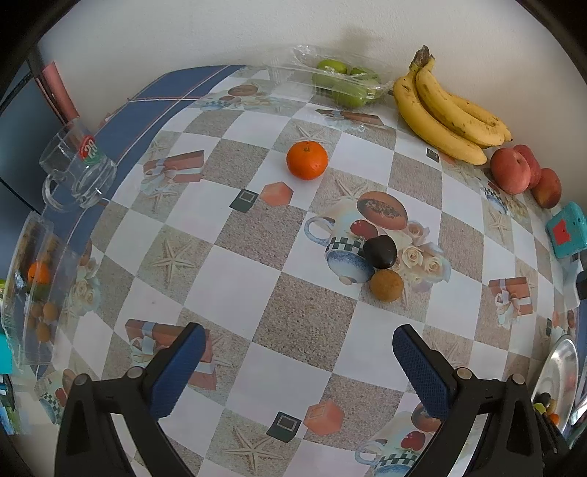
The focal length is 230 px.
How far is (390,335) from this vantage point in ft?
0.541

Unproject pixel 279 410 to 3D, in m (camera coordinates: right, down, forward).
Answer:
(-0.013, 0.116, 0.144)

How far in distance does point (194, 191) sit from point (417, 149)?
272mm

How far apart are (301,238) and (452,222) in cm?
16.5

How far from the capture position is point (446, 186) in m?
0.216

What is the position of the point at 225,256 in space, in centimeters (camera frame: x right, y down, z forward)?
(-6.2, -0.1, 18.8)

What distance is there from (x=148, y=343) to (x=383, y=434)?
0.215m

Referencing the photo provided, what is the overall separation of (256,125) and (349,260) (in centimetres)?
19.8

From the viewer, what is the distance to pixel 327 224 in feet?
0.653

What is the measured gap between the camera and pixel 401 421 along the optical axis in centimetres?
13.7

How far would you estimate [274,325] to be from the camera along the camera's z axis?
0.552 feet

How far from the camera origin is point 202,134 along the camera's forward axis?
23.8 cm

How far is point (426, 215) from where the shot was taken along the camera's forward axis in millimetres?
203

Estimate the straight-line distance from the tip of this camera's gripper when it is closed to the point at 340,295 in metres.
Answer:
0.058

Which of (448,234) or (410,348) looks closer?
(410,348)

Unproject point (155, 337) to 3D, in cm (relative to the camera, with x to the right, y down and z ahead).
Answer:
(-12.4, 7.0, 16.0)

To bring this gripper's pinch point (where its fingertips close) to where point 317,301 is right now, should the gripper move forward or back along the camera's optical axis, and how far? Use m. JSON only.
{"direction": "forward", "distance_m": 0.045}

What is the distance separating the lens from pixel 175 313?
169 millimetres

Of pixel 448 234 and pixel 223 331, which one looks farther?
pixel 448 234

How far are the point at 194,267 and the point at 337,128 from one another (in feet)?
0.743

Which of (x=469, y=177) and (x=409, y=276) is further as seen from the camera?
(x=469, y=177)

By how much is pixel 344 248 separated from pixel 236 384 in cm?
14.4

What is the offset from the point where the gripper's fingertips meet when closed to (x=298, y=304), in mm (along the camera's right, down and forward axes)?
(2, 1, 44)

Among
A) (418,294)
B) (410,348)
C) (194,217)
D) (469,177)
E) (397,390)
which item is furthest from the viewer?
(469,177)

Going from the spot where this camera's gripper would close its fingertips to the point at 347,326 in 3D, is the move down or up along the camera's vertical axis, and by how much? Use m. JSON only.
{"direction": "down", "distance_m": 0.019}

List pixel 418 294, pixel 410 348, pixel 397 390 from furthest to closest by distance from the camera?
1. pixel 418 294
2. pixel 397 390
3. pixel 410 348

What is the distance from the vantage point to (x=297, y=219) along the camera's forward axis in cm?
20.1
